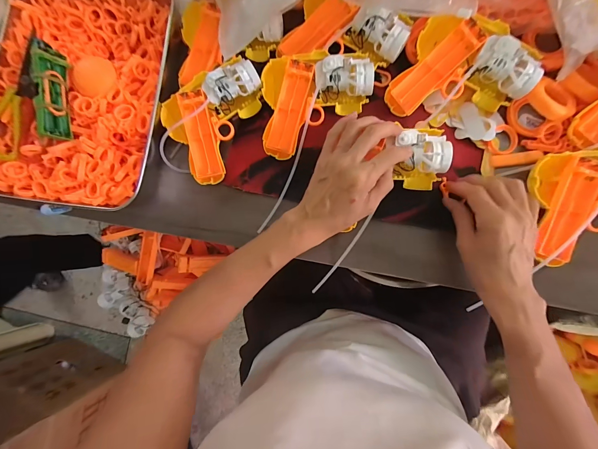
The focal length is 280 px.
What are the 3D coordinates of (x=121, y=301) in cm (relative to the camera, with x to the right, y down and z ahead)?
(-37.2, 16.2, 58.8)

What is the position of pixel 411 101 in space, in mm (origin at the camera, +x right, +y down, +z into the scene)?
(136, -148, 337)

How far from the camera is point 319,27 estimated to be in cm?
35.2

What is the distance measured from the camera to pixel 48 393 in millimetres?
900

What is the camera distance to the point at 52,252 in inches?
45.14

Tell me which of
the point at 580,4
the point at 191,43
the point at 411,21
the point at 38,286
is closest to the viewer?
the point at 580,4

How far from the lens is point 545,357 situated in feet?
0.89

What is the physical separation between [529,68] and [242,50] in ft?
1.08

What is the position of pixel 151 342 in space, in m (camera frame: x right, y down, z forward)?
(-0.155, 0.125, 0.296)

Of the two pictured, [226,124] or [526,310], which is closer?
[526,310]

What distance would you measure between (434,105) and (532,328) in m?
0.27

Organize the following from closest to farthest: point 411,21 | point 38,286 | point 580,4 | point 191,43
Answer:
1. point 580,4
2. point 411,21
3. point 191,43
4. point 38,286

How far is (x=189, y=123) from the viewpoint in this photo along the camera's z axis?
1.189 ft

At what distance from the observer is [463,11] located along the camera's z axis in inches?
10.34

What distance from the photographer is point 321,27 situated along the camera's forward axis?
13.85 inches

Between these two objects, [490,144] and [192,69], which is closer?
[490,144]

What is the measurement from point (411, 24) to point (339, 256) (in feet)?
0.95

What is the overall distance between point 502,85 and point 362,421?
0.38m

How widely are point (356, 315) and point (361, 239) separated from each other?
151 millimetres

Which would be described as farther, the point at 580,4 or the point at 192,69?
the point at 192,69

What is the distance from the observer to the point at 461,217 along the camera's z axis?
1.007 feet

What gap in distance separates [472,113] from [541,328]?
0.798 feet

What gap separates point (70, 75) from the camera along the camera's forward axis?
0.36 metres
